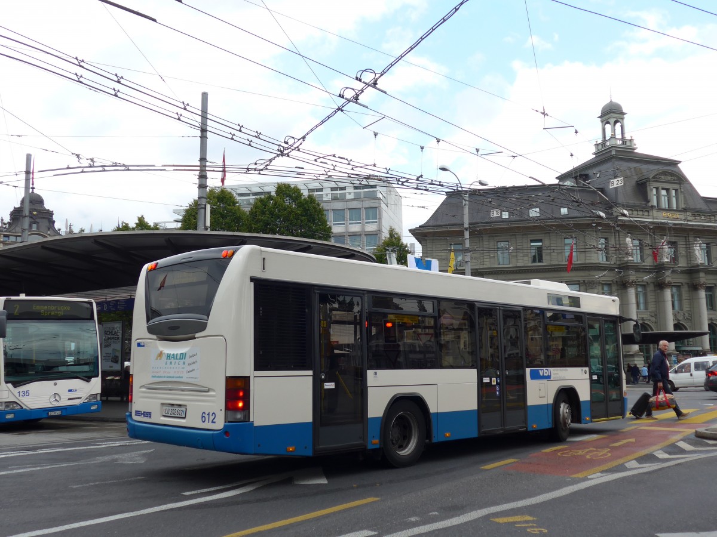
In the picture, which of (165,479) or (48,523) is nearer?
(48,523)

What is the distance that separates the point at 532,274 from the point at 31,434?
4573cm

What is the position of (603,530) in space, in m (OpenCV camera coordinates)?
(2.10, 2.25, 5.88)

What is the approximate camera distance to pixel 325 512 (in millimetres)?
6488

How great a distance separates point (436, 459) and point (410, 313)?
89.1 inches

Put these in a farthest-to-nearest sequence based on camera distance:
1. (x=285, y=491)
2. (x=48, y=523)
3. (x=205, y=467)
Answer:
1. (x=205, y=467)
2. (x=285, y=491)
3. (x=48, y=523)

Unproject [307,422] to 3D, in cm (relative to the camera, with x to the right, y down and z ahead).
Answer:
(-59, 178, 793)

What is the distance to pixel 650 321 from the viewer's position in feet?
185

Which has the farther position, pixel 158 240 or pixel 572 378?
pixel 158 240

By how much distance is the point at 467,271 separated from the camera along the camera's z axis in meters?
25.6

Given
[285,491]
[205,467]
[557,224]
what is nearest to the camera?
[285,491]

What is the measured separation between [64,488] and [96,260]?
43.4 ft

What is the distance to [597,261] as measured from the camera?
54.5 meters

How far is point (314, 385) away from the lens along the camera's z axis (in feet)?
26.5

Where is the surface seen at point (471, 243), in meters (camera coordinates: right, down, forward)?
(9.31, -2.09, 56.28)

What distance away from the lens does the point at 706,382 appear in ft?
83.3

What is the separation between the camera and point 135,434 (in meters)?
8.50

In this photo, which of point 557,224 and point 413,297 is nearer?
point 413,297

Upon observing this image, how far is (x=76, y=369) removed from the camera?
52.6ft

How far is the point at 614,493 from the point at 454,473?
6.79 feet

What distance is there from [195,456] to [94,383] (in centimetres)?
684

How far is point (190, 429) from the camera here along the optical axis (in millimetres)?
7738

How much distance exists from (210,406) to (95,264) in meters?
14.4
